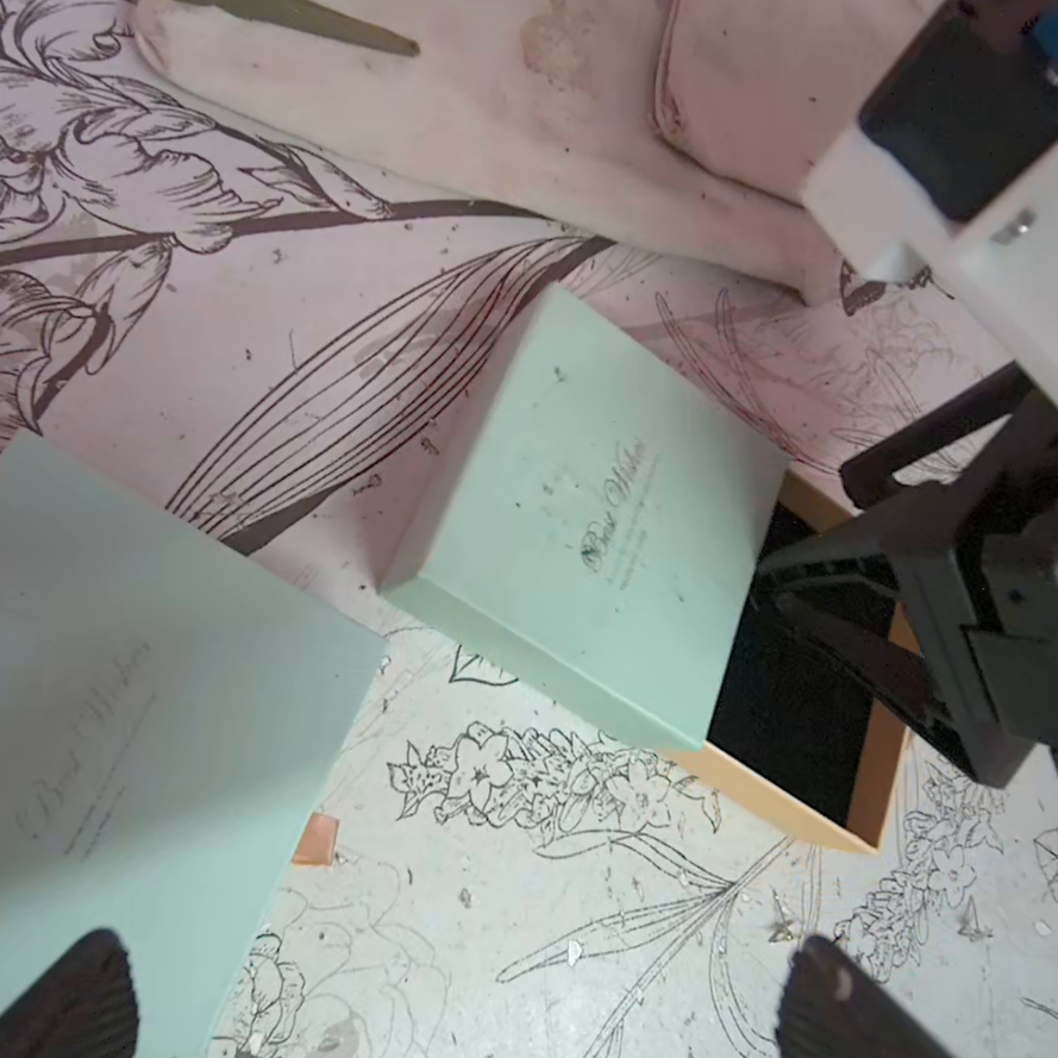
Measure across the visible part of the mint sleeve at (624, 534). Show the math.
Real size ≈ 9.3 cm
Edges: (462, 436), (742, 606)
Size in the image = √((742 - 462)² + (606 - 436)²) = 328 px
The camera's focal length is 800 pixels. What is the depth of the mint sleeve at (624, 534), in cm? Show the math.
Depth = focal length · real size / size in the image = 800 · 9.3 / 328 = 22.7 cm
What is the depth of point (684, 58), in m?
0.296
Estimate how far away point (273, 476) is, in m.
0.222
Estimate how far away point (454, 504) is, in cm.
20.2
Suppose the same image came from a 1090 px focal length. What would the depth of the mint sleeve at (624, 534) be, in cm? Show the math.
Depth = focal length · real size / size in the image = 1090 · 9.3 / 328 = 30.9 cm
